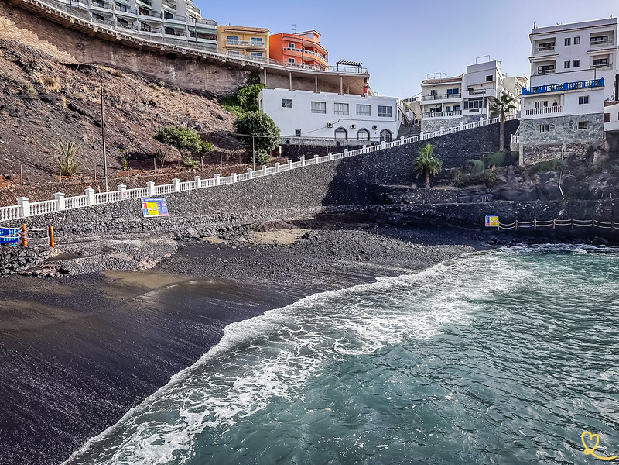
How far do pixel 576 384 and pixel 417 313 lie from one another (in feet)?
17.2

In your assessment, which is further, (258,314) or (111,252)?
(111,252)

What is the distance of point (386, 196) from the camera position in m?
35.1

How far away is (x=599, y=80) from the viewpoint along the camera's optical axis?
109 feet

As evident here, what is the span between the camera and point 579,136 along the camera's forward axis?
113 ft

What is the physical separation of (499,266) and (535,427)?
15.0 metres

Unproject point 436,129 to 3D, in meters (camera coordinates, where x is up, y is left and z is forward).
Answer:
(11.56, -14.26, 45.31)

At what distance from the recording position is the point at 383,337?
37.6 feet

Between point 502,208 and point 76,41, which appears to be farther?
point 76,41

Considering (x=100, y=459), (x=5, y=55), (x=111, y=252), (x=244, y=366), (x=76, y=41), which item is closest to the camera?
(x=100, y=459)

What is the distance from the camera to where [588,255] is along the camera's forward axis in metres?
24.2

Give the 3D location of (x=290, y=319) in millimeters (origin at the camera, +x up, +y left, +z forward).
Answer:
(-2746, 598, 12680)

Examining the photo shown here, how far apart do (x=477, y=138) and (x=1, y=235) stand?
38.0m

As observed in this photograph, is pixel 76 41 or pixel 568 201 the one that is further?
pixel 76 41

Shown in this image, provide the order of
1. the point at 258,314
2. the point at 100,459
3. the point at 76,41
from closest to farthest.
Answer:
the point at 100,459
the point at 258,314
the point at 76,41

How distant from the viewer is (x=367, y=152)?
38.5 m

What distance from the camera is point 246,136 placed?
3681 centimetres

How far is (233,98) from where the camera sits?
51375 millimetres

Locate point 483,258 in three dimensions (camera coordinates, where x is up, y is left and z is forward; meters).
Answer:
(-1.52, -10.24, 23.59)

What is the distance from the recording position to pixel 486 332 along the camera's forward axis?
12.1m

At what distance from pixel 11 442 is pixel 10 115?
34164 mm

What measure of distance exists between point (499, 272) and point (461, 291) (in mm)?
4843

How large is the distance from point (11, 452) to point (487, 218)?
30.7 metres
